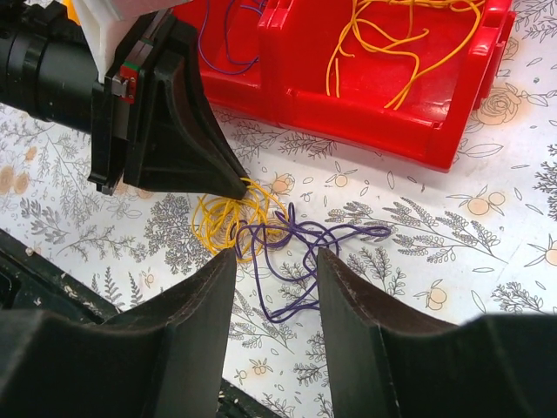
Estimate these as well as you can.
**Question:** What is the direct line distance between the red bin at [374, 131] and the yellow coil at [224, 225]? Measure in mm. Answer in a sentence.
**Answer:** The 3D distance between the red bin at [374, 131] and the yellow coil at [224, 225] comes to 140 millimetres.

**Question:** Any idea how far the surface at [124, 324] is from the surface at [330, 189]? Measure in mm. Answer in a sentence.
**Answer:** The distance separating the surface at [124, 324] and the surface at [330, 189] is roughly 199 millimetres.

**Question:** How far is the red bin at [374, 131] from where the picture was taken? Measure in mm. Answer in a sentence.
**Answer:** The image puts the red bin at [374, 131] at a depth of 207 millimetres.

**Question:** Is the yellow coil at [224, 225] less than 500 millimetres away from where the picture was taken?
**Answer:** Yes

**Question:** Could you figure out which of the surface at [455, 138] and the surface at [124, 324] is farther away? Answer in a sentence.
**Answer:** In terms of distance to the camera, between the surface at [455, 138] and the surface at [124, 324] the larger belongs to the surface at [455, 138].

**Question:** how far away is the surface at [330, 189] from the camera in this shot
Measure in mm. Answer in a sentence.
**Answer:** From where the picture was taken, the surface at [330, 189] is about 251 millimetres away.

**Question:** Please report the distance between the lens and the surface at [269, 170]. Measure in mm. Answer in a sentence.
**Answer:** The camera depth at the surface at [269, 170] is 276 millimetres.

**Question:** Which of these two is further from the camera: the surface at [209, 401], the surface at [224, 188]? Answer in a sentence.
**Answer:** Out of the surface at [209, 401] and the surface at [224, 188], the one further from the camera is the surface at [224, 188].

